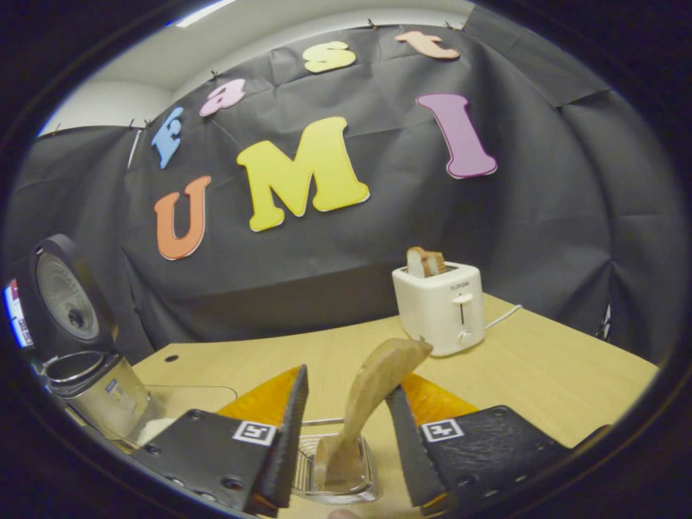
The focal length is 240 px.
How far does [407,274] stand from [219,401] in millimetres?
483

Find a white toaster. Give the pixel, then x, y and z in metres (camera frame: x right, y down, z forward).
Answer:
(442,307), at (0.160, 0.086, 0.360)

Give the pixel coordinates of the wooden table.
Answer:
(529, 374)

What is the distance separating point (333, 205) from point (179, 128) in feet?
3.094

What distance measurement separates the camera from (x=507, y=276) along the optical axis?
57.8cm

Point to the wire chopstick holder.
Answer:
(334,468)

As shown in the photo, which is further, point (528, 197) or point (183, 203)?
point (183, 203)

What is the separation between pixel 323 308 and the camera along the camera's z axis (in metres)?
0.639

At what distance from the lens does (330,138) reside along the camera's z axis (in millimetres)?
572

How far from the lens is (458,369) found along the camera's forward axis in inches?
12.64

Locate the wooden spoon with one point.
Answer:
(370, 389)

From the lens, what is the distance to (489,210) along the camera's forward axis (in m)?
0.543

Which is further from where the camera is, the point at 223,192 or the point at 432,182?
the point at 223,192

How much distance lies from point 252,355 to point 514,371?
23.49 inches

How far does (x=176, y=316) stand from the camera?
731mm

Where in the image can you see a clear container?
(183, 404)

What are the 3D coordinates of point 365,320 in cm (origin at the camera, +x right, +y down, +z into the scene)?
(5.7, 19.0, 64.2)

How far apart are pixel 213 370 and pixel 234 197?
570mm

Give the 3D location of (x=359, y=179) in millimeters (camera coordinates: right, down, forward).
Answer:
(35, -228, 567)

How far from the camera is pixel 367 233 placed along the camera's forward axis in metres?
0.578

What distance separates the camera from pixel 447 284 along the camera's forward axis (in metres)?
0.358

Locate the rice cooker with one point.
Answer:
(89, 374)

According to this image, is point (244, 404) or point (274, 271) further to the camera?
point (274, 271)
